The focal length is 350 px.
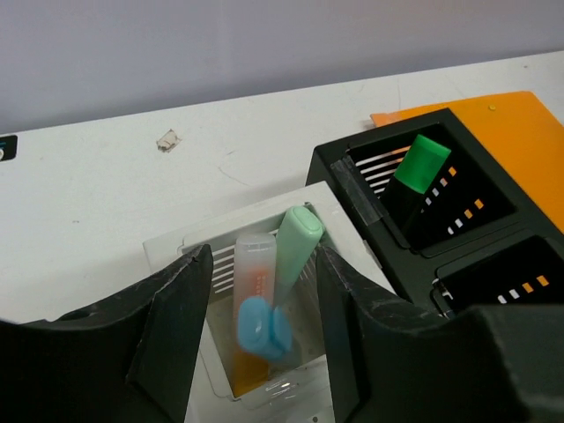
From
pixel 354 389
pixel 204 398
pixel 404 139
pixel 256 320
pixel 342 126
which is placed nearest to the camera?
pixel 354 389

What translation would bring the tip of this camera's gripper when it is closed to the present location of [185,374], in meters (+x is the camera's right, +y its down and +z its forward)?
(-0.024, 0.035, -0.037)

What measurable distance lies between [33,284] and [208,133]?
22.1 centimetres

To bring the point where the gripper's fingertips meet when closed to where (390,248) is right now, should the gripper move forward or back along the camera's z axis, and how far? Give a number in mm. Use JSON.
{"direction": "forward", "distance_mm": 34}

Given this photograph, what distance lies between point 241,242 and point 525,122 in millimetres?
426

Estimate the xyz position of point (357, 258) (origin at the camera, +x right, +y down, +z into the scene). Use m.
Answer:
(0.042, 0.023, 0.179)

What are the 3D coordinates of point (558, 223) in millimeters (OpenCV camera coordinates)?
(289, 9, 349)

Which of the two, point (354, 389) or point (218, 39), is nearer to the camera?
point (354, 389)

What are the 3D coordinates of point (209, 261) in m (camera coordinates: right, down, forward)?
(-0.028, 0.020, 0.149)

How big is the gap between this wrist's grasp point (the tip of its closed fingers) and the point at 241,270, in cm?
3.7

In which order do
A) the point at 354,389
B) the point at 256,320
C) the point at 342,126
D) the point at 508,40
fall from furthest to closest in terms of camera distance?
1. the point at 508,40
2. the point at 342,126
3. the point at 256,320
4. the point at 354,389

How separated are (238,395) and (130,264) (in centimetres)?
19.5

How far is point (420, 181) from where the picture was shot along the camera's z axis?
0.745 ft

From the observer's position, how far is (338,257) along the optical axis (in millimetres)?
126

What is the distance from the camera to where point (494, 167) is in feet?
0.707

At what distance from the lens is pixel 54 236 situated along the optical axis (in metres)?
0.313

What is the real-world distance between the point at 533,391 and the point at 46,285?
0.342 m

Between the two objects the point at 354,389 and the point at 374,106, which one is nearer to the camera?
the point at 354,389

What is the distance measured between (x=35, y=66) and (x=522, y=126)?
21.27 inches

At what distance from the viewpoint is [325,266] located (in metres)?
0.120

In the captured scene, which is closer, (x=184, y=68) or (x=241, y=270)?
(x=241, y=270)

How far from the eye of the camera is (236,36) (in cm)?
36.8

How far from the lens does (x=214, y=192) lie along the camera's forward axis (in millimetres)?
348

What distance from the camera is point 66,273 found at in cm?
29.7

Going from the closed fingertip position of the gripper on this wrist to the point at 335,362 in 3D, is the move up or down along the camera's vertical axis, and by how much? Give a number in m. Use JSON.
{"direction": "down", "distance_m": 0.028}

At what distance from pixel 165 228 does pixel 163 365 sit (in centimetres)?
24.6

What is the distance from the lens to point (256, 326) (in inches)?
6.52
